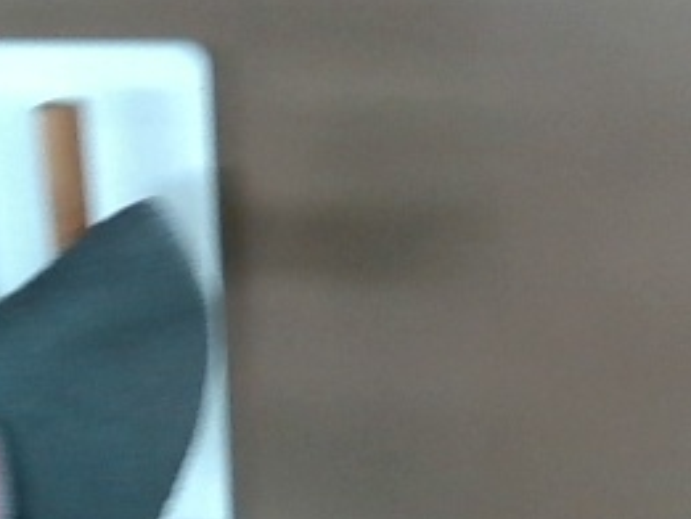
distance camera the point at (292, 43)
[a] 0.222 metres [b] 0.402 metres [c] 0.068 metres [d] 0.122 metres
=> [b] 0.402 metres
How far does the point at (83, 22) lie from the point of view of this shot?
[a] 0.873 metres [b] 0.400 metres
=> [b] 0.400 metres
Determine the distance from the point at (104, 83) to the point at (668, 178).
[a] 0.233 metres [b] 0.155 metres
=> [a] 0.233 metres
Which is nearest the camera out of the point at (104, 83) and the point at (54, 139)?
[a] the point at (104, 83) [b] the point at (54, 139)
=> [b] the point at (54, 139)
